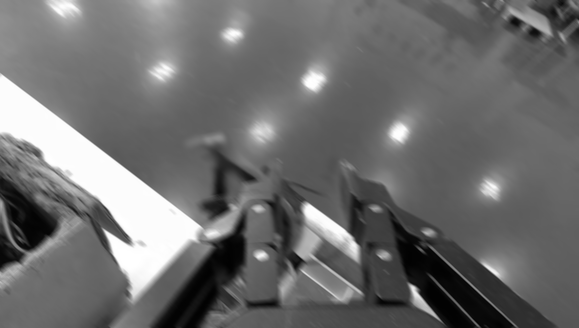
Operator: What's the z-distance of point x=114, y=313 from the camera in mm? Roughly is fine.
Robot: 309 millimeters.
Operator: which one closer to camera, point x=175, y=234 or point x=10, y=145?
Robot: Point x=10, y=145.
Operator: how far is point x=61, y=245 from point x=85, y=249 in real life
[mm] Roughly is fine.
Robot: 25 millimeters.
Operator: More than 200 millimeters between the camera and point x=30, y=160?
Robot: Yes.
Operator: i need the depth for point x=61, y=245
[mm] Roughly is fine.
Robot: 210 millimeters.
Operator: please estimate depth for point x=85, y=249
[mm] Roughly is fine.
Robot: 233 millimeters.
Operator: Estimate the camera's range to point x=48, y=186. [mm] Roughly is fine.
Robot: 235 millimeters.
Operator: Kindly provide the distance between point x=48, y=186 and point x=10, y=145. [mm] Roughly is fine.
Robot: 48 millimeters.
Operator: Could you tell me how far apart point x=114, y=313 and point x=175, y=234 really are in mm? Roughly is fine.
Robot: 216 millimeters.
